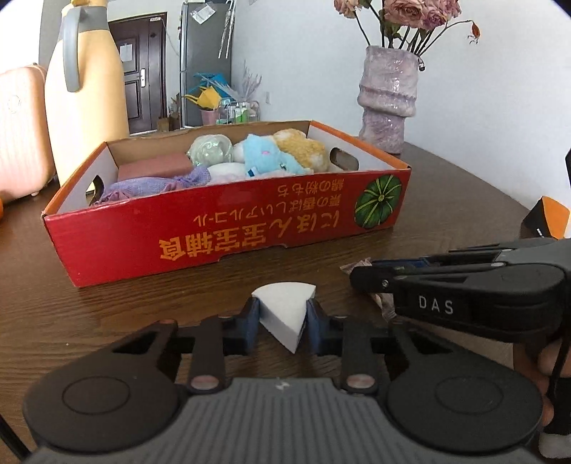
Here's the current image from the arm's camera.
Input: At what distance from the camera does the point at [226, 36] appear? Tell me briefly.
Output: From where the picture was taken, the point at [226, 36] is about 218.2 cm away.
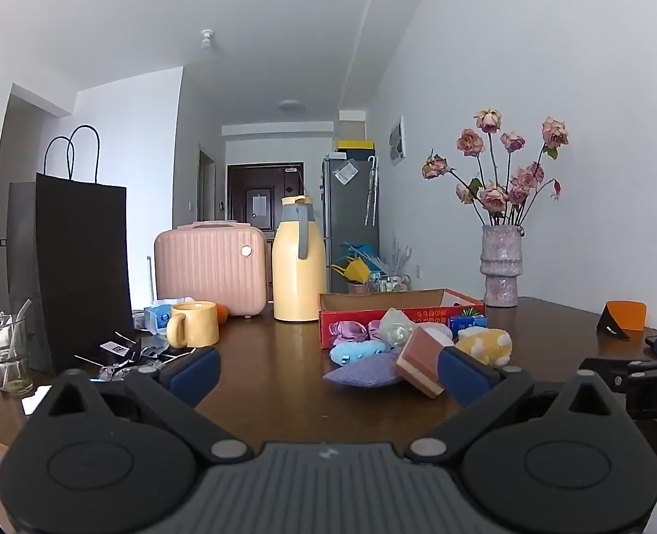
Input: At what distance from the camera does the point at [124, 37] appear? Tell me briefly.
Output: From where the picture was taken, the point at [124, 37] is about 201.0 cm away.
